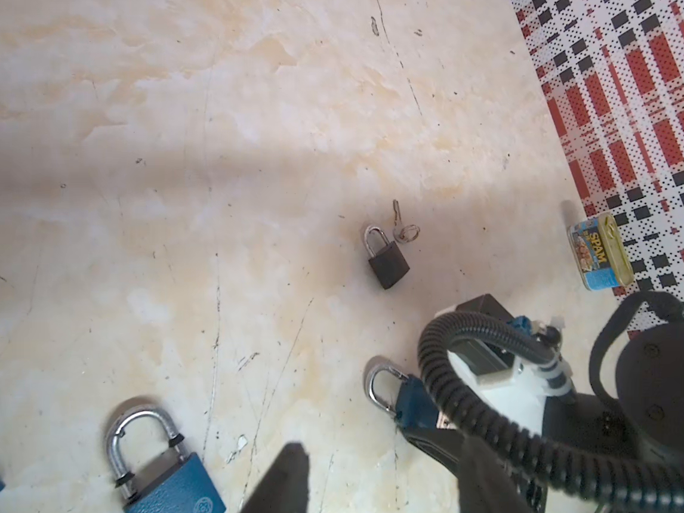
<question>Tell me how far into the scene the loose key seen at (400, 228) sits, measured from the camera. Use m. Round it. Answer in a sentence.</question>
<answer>The distance between the lens and the loose key seen at (400, 228) is 0.38 m.</answer>
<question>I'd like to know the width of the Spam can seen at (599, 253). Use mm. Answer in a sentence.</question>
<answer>The Spam can seen at (599, 253) measures 69 mm across.</answer>
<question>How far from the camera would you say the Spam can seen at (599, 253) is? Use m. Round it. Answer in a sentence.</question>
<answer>Relative to the camera, the Spam can seen at (599, 253) sits at a depth of 0.57 m.</answer>
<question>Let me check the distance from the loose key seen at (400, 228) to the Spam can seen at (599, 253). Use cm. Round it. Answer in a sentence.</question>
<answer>The straight-line distance between the loose key seen at (400, 228) and the Spam can seen at (599, 253) is 35 cm.</answer>
